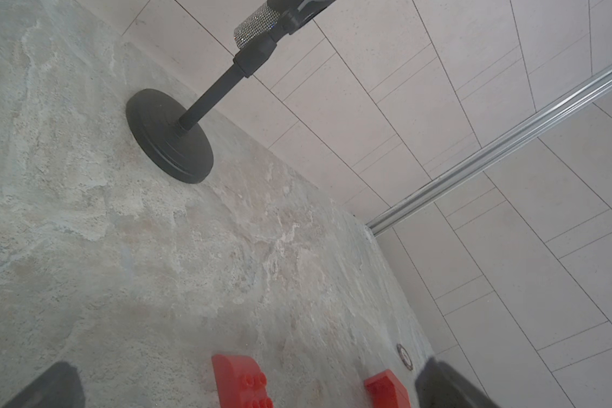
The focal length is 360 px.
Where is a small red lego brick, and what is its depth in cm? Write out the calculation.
Location: (247, 406)
Edge pixels: (218, 394), (265, 385)
Apparent size = sqrt((265 - 218)^2 + (394 - 385)^2) = 48 px
True size ≈ 3.3 cm
Distance from the camera = focal length * true size / apparent size = 360 * 3.3 / 48 = 24.8 cm
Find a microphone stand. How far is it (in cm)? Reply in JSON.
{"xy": [168, 133], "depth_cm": 35.8}
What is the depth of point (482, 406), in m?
0.073
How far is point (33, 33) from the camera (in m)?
0.309
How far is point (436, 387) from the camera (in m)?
0.086
